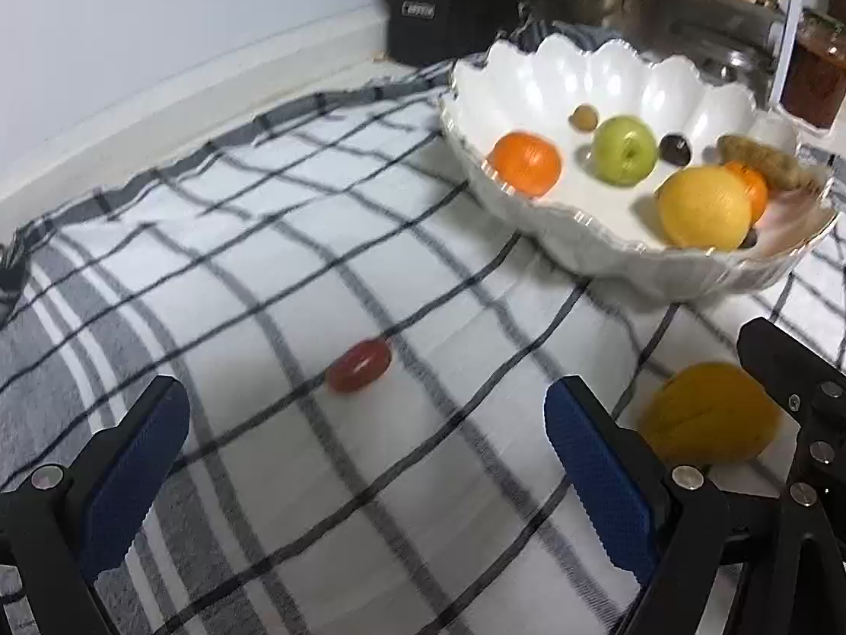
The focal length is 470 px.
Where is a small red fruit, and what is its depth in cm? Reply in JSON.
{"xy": [359, 364], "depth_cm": 20.9}
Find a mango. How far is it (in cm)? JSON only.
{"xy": [707, 412], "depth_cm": 14.8}
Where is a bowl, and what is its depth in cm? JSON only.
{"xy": [525, 69], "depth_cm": 35.3}
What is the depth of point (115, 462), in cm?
7.1
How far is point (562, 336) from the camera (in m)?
0.222
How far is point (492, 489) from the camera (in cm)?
17.1
